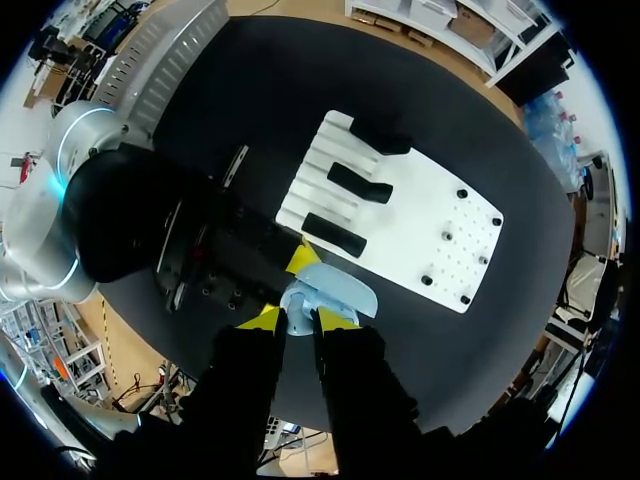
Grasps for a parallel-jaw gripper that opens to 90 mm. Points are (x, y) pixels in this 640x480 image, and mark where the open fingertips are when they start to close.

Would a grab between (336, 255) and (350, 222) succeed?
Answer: Yes

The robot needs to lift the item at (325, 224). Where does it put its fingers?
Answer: [[324, 250], [341, 215]]

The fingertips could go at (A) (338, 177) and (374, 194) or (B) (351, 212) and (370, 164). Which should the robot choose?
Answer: B

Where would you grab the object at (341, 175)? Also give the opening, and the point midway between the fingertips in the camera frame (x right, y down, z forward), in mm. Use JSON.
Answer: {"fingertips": [[348, 203], [364, 168]], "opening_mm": 43, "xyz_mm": [54, -52, 223]}

